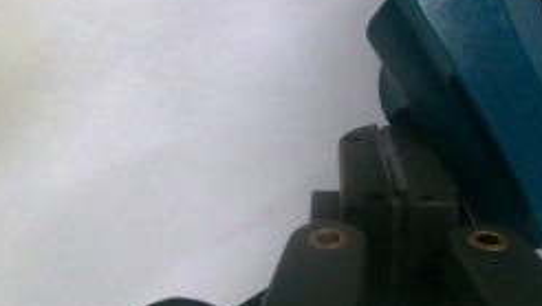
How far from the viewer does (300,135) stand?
0.459ft

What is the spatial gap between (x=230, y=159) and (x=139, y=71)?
1.35 inches

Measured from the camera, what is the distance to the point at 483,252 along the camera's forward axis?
2.70 inches

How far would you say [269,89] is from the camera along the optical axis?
0.142 m

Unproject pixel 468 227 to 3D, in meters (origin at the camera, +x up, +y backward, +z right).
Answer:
(-0.012, -0.075, 0.033)

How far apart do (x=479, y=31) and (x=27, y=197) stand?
0.374 ft

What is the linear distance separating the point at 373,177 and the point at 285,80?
6.2 cm

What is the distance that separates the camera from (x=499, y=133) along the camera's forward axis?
7.9 cm

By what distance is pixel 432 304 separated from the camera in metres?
0.082

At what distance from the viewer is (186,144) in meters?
0.137

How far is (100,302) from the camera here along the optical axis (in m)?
0.127

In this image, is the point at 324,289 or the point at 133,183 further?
the point at 133,183

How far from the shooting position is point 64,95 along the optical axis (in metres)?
0.137

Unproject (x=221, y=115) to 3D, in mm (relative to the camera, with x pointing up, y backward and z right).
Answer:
(10, -139, -13)

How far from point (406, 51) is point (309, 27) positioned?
0.062 metres

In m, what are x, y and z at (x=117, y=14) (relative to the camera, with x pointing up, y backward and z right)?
(0.038, -0.142, -0.041)

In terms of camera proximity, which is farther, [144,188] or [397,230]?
[144,188]

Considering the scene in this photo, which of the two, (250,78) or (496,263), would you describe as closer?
(496,263)

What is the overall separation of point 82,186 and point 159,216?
2.1cm

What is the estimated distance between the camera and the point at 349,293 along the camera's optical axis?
64 mm

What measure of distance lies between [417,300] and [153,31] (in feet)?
0.339
